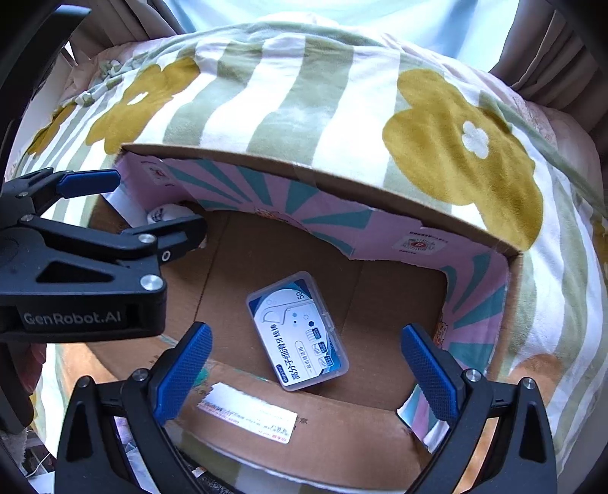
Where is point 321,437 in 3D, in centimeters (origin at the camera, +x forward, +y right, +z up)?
(12.5, 1.2, -12.1)

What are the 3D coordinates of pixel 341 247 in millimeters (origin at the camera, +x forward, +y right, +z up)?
(185, 30, 10)

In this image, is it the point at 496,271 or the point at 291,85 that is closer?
the point at 496,271

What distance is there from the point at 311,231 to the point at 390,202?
0.294 ft

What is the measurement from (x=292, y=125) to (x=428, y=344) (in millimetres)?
233

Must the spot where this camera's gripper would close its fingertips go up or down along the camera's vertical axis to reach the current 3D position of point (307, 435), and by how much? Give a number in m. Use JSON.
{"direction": "down", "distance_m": 0.082}

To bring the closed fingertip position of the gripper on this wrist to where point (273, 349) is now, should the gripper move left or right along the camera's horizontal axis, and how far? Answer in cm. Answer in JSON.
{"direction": "left", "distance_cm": 2.5}

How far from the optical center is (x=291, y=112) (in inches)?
9.21

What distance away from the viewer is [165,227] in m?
0.09

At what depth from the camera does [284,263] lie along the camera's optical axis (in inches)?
8.12

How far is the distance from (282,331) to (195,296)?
0.10 m

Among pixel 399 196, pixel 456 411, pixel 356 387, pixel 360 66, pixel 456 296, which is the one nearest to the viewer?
pixel 456 411

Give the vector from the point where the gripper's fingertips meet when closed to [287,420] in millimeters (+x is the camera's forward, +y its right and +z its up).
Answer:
(7, -13, -77)

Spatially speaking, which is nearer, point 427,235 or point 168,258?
point 168,258

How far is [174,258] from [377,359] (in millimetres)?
177

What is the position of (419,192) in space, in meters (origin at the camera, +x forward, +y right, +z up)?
(0.190, 0.106, 0.063)

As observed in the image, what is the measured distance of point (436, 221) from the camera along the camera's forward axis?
4.30 inches

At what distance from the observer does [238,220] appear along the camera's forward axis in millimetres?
215

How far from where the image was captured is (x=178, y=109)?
9.47 inches

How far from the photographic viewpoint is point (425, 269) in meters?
0.19

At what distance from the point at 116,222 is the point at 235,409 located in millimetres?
191

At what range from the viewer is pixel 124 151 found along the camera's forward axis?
0.473 feet

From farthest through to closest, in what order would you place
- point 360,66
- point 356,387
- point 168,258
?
point 360,66, point 356,387, point 168,258

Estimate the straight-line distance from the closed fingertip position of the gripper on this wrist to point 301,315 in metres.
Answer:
0.04

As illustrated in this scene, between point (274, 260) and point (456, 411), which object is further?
point (274, 260)

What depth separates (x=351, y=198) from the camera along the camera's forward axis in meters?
0.12

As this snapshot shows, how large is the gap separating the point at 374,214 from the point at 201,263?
174 mm
